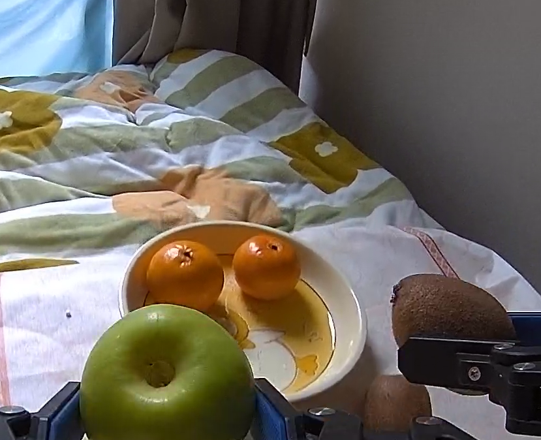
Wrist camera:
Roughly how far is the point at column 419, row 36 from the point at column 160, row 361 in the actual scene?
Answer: Roughly 123.2 cm.
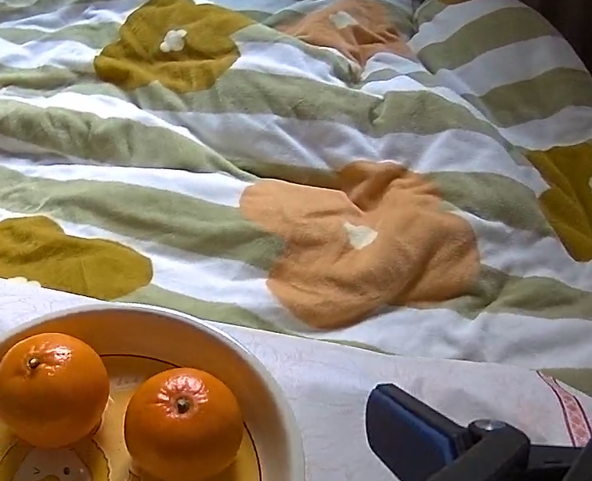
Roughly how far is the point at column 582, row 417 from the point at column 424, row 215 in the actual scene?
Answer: Roughly 38.6 cm.
